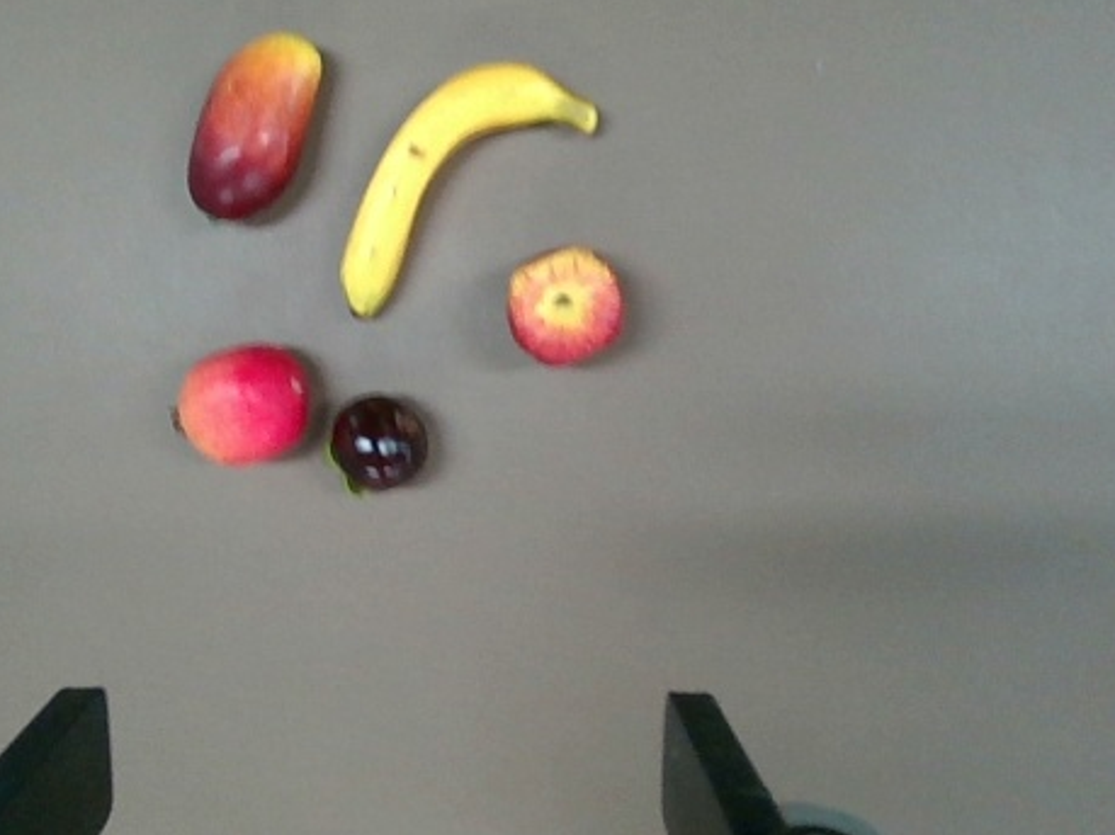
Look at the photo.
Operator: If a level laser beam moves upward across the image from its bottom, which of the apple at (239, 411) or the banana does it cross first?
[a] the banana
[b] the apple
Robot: [b]
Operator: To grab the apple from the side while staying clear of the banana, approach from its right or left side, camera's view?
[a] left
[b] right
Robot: [a]
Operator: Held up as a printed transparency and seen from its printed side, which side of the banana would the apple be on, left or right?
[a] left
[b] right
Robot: [a]
